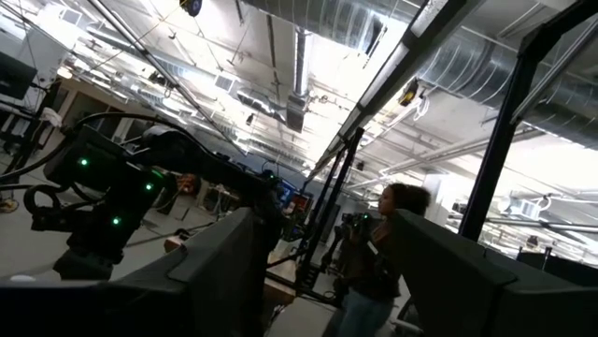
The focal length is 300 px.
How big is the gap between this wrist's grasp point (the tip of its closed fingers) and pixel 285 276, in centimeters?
182.0

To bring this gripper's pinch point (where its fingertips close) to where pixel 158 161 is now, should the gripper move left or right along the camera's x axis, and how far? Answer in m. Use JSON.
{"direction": "left", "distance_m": 0.203}

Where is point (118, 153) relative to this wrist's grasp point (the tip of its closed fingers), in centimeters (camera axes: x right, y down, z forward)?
(-24.8, -4.1, 28.3)

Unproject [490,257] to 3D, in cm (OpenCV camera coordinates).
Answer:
(4.3, 2.0, 6.8)

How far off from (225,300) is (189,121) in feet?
20.204

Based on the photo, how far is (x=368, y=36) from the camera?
93.67 inches

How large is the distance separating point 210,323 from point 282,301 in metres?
1.645

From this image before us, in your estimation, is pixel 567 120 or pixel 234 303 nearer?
pixel 234 303

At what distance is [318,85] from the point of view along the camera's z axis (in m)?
4.200

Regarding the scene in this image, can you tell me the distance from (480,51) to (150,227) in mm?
4412

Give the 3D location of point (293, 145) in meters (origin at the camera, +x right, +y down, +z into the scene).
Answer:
(-0.133, -0.477, 5.715)

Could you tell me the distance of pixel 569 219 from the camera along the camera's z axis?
14.064 feet

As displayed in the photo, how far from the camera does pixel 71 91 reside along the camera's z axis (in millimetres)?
5004

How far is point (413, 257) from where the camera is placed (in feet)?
0.296

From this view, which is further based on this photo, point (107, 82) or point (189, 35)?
point (107, 82)

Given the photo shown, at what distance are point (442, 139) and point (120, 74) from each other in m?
5.542

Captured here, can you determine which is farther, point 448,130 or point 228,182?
point 448,130

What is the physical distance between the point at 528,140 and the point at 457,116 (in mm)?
781

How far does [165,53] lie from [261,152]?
2.321 m

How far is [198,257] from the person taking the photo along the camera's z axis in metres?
0.068

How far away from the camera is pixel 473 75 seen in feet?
7.703

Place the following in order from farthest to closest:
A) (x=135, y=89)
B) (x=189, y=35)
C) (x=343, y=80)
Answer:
(x=135, y=89)
(x=189, y=35)
(x=343, y=80)

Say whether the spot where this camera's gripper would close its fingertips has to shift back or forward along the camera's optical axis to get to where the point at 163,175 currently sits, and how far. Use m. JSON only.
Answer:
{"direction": "forward", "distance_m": 0.302}

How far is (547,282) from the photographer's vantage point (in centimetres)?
5.8

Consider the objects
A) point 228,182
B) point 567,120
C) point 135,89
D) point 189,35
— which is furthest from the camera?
point 135,89

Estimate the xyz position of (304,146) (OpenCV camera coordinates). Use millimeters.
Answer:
(60, -458, 5699)

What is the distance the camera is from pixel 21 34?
4354 mm
